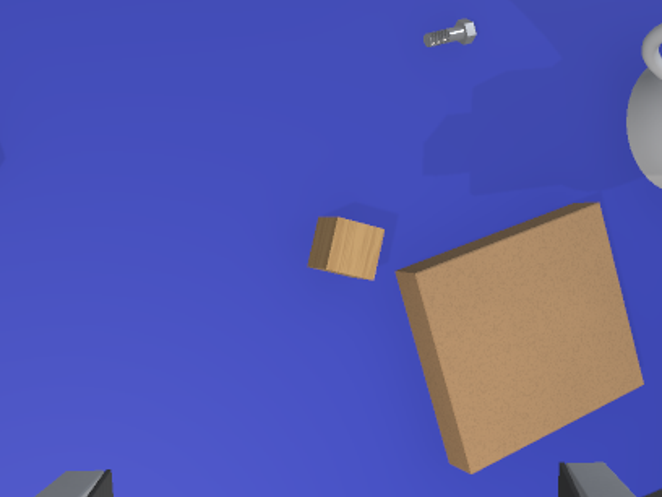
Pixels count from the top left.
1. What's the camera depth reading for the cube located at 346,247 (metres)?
0.429
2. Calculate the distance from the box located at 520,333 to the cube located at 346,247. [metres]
0.119
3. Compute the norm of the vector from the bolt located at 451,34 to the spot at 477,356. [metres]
0.181
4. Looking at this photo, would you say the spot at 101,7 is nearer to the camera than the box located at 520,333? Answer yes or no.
yes
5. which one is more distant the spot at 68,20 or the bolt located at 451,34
bolt located at 451,34
